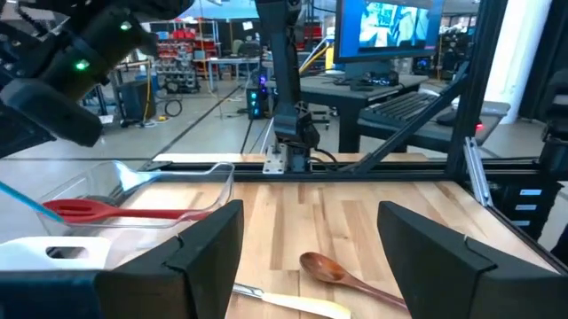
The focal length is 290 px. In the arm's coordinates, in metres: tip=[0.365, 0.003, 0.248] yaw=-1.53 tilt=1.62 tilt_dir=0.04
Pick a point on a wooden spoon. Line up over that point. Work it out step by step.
Wooden spoon: at (342, 275)
Where the gripper would land: below the picture
Gap right in the picture: about 0.062 m
Gap up in the picture: about 0.221 m
Picture right, in the arm's axes = (cos(yaw), sin(yaw)) = (cos(-1.53), sin(-1.53)) = (0.041, -0.999)
Picture up, in the arm's axes = (-sin(yaw), cos(yaw)) = (0.999, 0.041)
Move = gap right * picture right + gap up * picture up = 0.062 * (0.041, -0.999) + 0.221 * (0.999, 0.041) = (0.223, -0.053) m
Target = tip + move = (0.365, 0.003) + (0.223, -0.053) = (0.588, -0.050) m
Length of the move = sqrt(0.223^2 + (-0.053)^2) = 0.229 m
Lined up to begin with (within 0.02 m)? 0.229 >= 0.02, so no
